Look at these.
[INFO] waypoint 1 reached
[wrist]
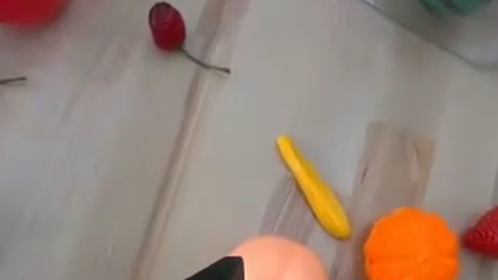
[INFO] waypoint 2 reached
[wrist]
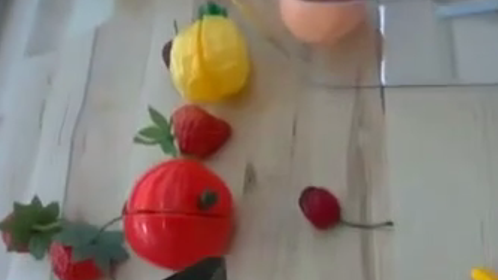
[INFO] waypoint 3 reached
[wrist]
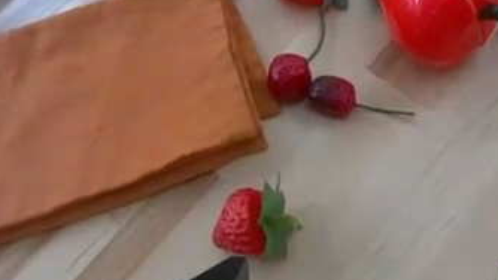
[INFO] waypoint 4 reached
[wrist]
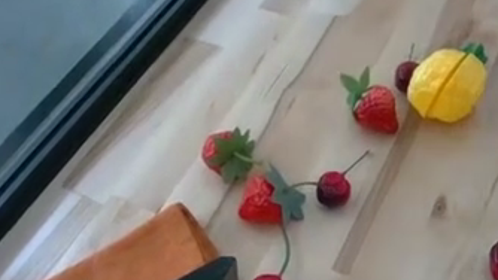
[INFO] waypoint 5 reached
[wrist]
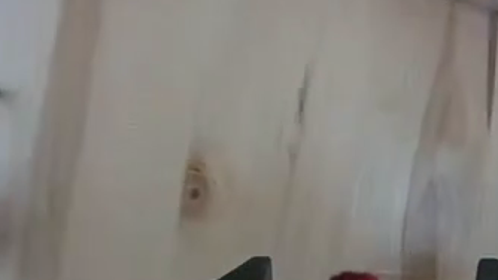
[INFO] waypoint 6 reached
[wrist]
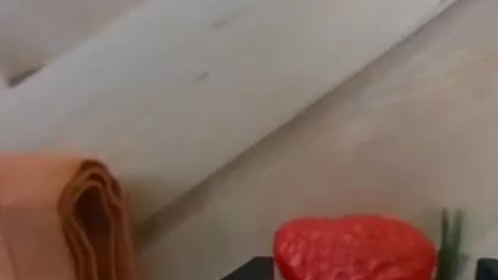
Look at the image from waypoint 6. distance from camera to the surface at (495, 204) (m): 0.111
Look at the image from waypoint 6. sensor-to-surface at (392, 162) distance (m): 0.112
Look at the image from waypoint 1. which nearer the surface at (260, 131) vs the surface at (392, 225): surface at (392, 225)
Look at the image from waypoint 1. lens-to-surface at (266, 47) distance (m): 0.291
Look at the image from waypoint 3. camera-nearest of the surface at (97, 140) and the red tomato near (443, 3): red tomato near (443, 3)
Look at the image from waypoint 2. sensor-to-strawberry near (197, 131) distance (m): 0.303
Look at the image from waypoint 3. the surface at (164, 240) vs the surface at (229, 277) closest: surface at (229, 277)
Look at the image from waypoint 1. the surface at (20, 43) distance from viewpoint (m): 0.282
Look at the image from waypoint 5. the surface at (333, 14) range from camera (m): 0.148
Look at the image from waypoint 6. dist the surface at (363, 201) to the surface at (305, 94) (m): 0.029
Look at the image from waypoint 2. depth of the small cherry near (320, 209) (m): 0.249
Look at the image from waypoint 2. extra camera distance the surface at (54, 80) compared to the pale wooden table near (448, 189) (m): 0.185
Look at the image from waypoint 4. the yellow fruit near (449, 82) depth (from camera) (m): 0.315
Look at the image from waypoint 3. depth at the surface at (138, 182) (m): 0.254
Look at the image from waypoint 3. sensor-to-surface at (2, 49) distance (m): 0.309
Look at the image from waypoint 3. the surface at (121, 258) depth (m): 0.253
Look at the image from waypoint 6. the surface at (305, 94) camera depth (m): 0.112
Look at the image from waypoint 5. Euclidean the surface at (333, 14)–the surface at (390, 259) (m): 0.075
